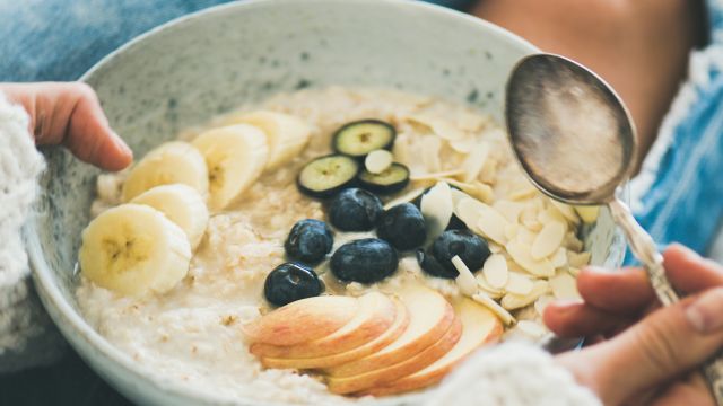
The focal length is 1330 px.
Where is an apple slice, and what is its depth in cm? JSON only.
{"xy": [350, 353], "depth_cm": 36.5}
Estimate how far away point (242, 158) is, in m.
0.432
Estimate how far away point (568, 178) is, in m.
0.393
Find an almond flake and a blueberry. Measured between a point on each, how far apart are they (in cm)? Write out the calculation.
Almond flake: pixel (436, 210), depth ≈ 41.5 cm
Blueberry: pixel (364, 261), depth ≈ 39.4 cm
Offset across the image ≈ 2.7 cm
Depth offset = 41.5 - 39.4 = 2.1 cm
Straight-line distance = √(offset across the image² + depth offset²) = √(2.7² + 2.1²) = 3.4 cm
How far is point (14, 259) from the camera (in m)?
0.370
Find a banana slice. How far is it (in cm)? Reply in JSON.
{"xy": [134, 250], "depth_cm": 39.1}
